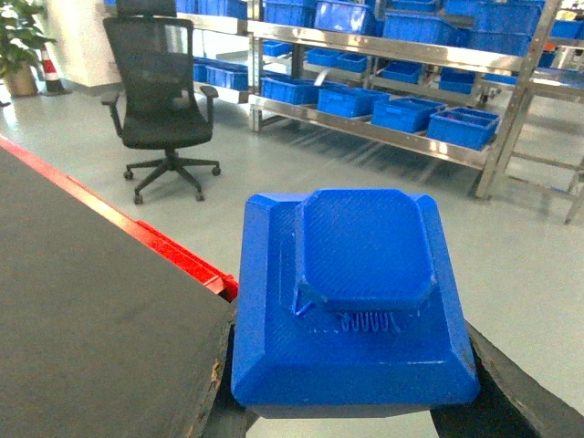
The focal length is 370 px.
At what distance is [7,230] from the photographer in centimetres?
62.7

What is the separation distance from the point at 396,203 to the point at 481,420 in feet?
0.146

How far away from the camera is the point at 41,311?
47.7 centimetres

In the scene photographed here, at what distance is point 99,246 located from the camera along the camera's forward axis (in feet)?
1.970

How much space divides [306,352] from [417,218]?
0.113ft

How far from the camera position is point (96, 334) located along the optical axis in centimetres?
45.1

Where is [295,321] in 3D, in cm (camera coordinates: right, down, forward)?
(-0.1, 1.7, 6.8)

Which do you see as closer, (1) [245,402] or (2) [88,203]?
(1) [245,402]

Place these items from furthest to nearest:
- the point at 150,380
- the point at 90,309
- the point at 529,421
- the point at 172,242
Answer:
1. the point at 172,242
2. the point at 90,309
3. the point at 150,380
4. the point at 529,421

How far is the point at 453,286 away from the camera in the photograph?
0.268ft

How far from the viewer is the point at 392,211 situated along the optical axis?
2.97 inches

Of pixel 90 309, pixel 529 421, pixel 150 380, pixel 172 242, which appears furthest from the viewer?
pixel 172 242

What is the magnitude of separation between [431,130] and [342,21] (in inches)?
35.80

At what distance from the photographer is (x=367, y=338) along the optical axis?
0.067 metres

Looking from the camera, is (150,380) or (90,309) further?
(90,309)

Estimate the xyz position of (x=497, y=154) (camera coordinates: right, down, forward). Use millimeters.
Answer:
(1268, -472, 2357)

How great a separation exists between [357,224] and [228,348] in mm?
35

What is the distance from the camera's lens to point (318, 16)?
241.0cm

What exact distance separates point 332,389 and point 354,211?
3.4 cm

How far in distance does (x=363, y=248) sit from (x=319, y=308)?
0.55 inches

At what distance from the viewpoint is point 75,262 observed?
0.564 m

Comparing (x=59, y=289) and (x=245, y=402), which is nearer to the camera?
(x=245, y=402)

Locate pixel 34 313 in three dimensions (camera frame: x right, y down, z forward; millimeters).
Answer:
(-344, 111, 474)
